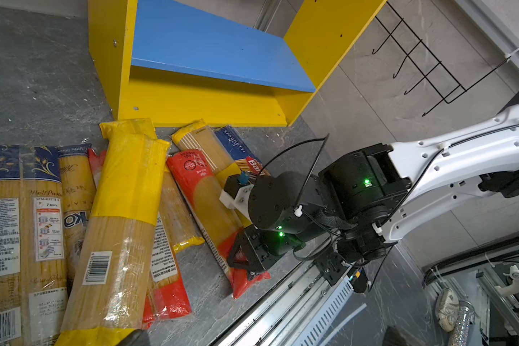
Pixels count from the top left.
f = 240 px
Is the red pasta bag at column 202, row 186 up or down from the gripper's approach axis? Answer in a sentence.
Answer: Move the gripper down.
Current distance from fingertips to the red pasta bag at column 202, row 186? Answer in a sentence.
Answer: I estimate 0.381 m.
